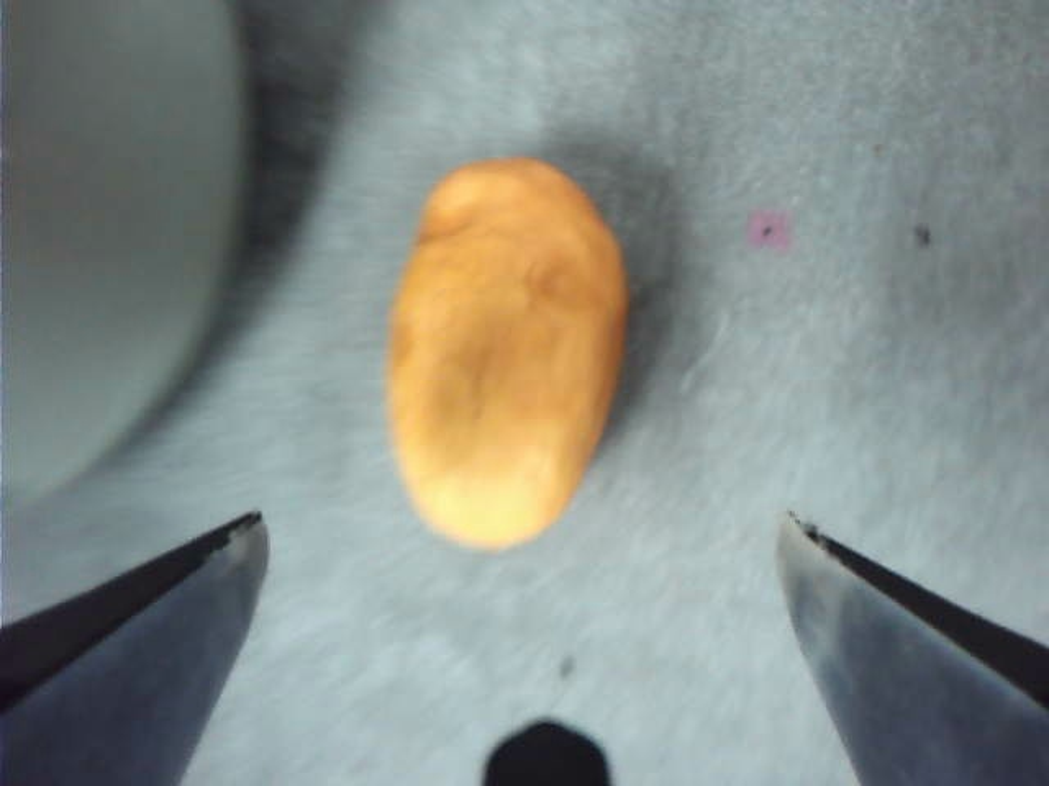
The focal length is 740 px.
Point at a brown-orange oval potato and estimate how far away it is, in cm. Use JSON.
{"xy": [508, 320], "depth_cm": 16.4}
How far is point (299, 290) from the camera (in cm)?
24.3
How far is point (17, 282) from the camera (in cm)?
16.5
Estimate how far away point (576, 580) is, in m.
0.216
